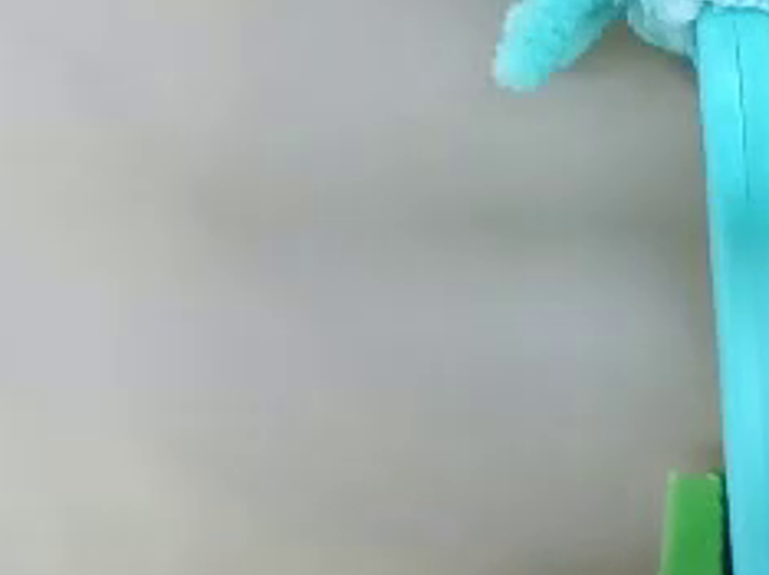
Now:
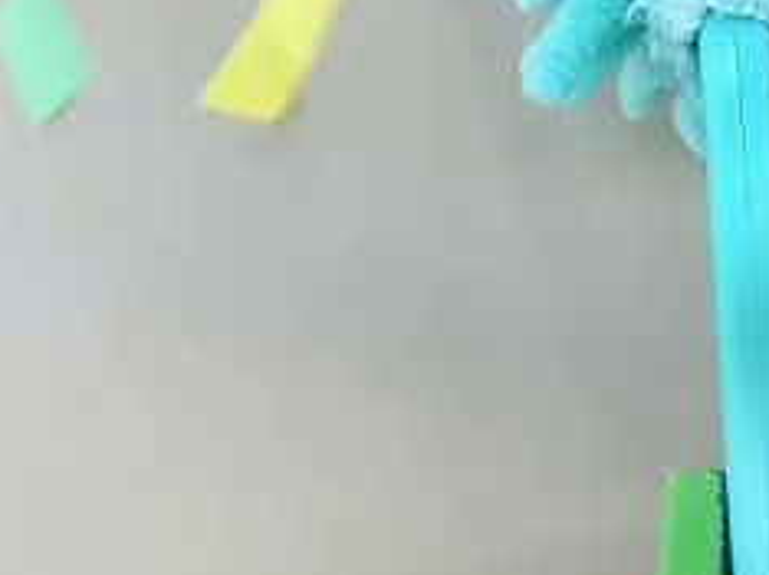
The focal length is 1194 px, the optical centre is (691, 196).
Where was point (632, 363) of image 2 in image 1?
[29, 397]
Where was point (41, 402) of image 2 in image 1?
out of view
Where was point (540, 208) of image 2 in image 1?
out of view
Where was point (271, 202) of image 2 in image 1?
out of view
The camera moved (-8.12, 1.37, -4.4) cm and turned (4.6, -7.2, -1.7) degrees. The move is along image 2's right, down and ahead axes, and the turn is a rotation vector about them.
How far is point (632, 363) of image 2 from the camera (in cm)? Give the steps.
In image 1: (29, 397)
Lens distortion: too large to triangulate
Estimated depth ≈ 23.8 cm
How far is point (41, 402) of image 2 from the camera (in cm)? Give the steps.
In image 1: out of view, so can't triangulate
Estimated depth ≈ 25.7 cm
